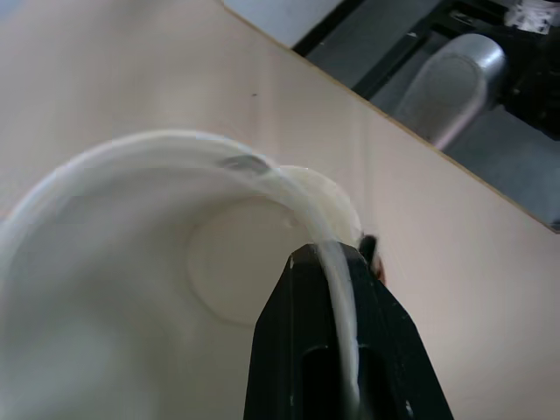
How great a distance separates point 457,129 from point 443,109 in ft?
0.09

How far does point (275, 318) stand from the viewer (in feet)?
0.21

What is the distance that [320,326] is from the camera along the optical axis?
62mm

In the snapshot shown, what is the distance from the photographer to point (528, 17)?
0.80 m

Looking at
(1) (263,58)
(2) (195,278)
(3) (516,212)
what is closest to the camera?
(2) (195,278)

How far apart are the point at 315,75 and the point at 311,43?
0.79 meters

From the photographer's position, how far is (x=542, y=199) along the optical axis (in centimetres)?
83.8

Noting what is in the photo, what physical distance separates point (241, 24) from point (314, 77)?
0.325 ft

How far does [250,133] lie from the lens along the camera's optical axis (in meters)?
0.30

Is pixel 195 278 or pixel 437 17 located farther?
pixel 437 17

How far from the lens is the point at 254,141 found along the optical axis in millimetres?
298

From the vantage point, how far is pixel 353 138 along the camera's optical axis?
28.1 centimetres

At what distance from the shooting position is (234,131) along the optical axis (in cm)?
30.4

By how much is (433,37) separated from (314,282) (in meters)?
1.05

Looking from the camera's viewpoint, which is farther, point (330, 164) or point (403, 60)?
point (403, 60)

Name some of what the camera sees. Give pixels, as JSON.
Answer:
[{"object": "held cup", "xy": [132, 290]}]

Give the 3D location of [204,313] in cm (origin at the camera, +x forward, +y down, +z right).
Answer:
(13.3, 4.0, -2.9)

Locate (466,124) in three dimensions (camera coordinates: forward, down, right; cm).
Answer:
(36.7, -9.3, 20.0)
